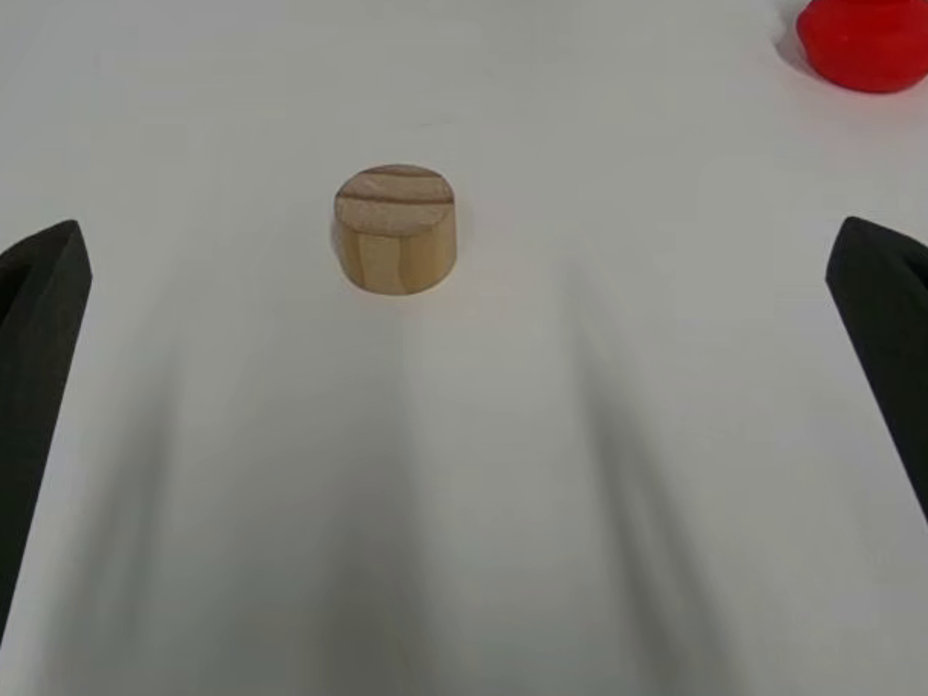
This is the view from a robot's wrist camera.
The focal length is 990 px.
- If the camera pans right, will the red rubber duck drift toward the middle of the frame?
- yes
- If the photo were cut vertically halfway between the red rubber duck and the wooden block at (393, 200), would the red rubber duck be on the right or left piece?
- right
